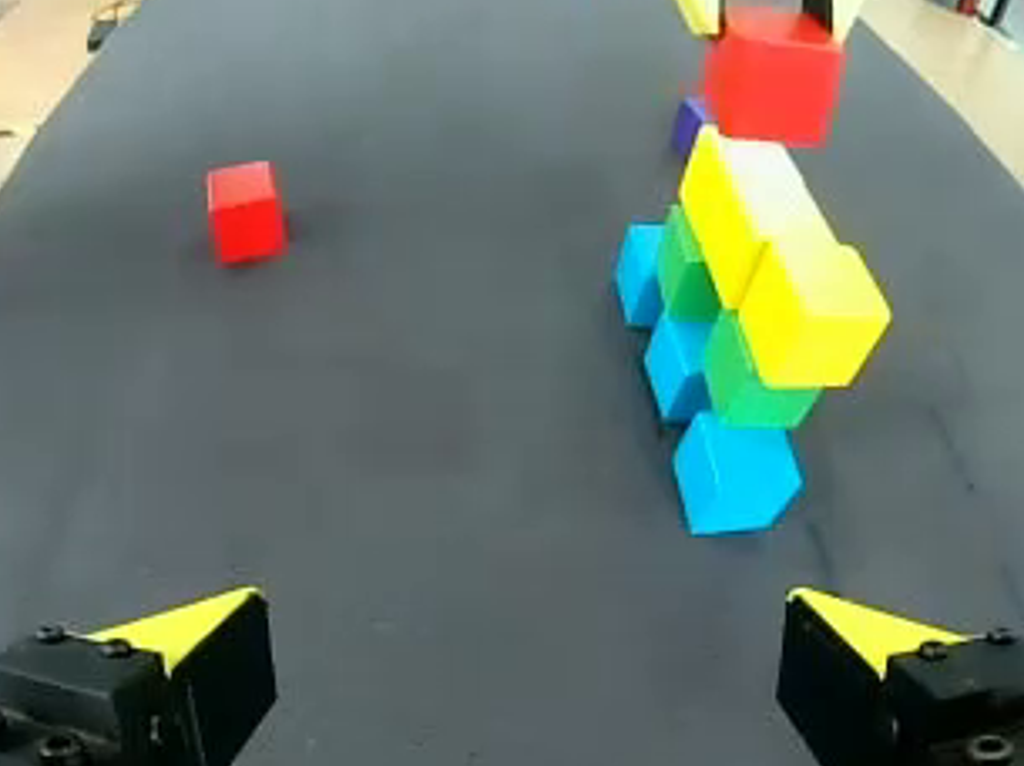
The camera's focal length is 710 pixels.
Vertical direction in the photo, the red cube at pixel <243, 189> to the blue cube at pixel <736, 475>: down.
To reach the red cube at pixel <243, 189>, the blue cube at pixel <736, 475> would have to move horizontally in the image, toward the left.
